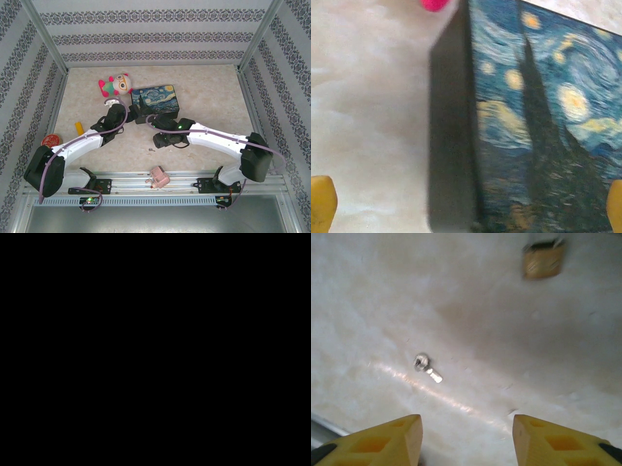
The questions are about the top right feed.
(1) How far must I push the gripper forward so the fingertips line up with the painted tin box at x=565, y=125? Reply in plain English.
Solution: That'd be 9.4 centimeters.
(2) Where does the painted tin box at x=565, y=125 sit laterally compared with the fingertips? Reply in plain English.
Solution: From here, 6.5 centimeters right.
